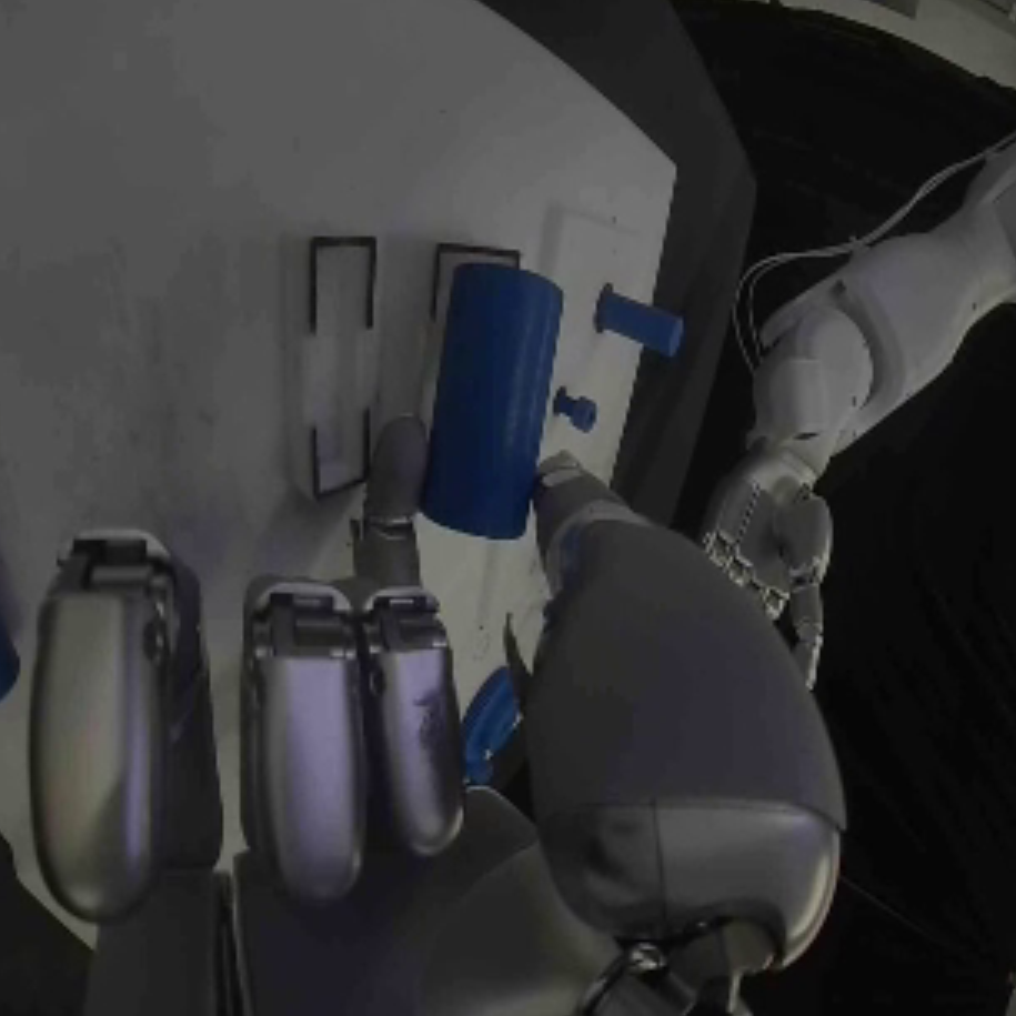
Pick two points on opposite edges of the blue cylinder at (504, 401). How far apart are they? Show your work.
Real size ≈ 3.0 cm
Edge pixels: (436, 392), (548, 408)
Size in the image = √((548 − 436)² + (408 − 392)²) = 113 px
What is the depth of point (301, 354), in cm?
10.1
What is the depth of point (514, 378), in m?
0.112
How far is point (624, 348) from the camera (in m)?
0.269
